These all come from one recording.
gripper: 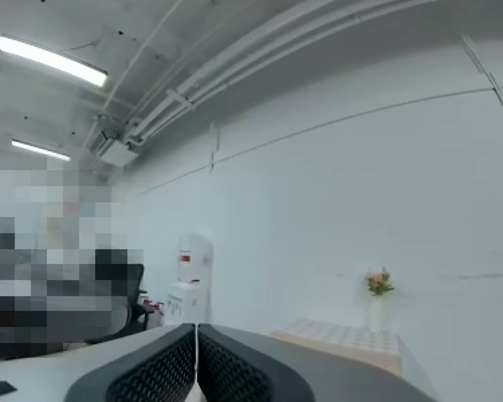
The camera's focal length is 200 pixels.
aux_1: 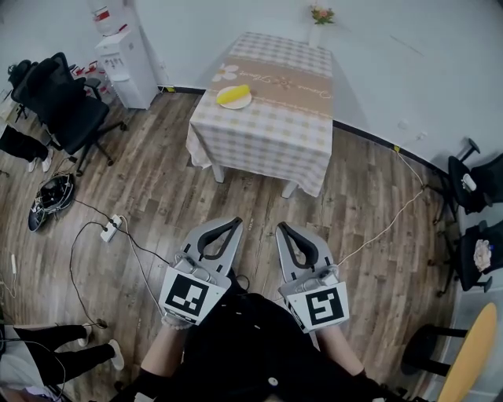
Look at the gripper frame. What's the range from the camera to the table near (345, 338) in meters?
0.89
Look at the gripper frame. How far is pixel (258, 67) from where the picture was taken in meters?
1.63
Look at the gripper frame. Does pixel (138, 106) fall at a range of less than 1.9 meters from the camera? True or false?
False
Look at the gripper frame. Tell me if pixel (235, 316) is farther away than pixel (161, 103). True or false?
False
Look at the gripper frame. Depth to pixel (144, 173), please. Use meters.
3.28
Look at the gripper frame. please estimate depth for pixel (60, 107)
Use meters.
2.40
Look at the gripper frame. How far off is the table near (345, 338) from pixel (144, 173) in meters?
3.60
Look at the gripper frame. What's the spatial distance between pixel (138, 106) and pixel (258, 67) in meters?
1.89
